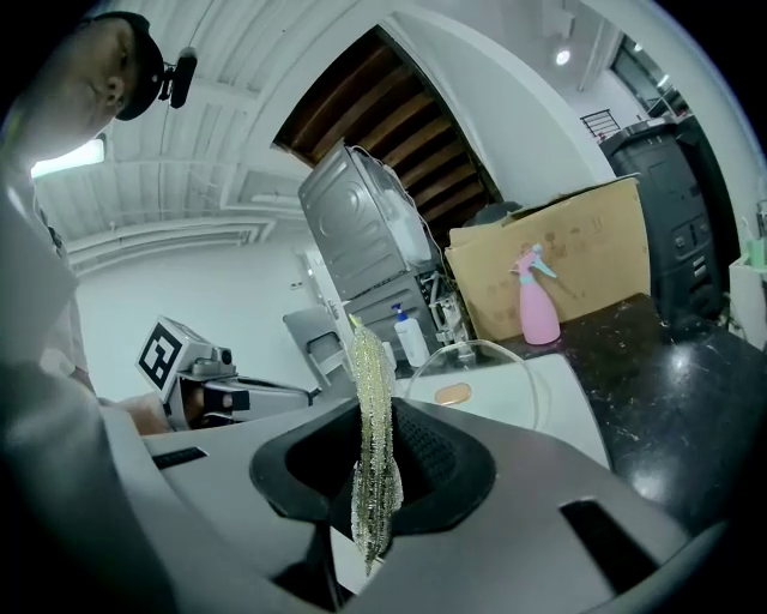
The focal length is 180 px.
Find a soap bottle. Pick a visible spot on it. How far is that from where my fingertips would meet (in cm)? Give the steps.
Where the fingertips would meet: pixel (370, 392), depth ≈ 10.7 cm
Soap bottle: pixel (409, 329), depth ≈ 50.8 cm
Forward = object depth − fingertip depth = 50.8 − 10.7 = 40.1 cm
Right of the fingertips ≈ 8.6 cm
Down from the fingertips ≈ 1.0 cm
Total distance = √(forward² + right² + down²) = √(40.1² + 8.6² + 1.0²) = 41.0 cm
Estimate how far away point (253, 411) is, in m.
0.135
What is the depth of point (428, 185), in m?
1.804
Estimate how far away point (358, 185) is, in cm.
81.6
